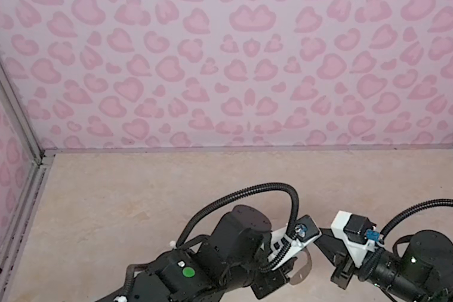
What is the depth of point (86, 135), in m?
1.221
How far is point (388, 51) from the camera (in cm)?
103.0
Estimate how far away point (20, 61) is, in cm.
104.6
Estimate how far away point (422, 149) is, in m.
1.236
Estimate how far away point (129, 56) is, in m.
1.043
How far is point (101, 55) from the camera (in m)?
1.042
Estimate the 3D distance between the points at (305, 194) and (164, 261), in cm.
63.4
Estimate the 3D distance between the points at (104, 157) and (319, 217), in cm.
59.7
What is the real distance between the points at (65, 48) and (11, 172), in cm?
36.0
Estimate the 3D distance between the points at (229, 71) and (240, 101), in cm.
9.5
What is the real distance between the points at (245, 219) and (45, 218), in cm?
71.0
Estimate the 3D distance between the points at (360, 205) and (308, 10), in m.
0.476
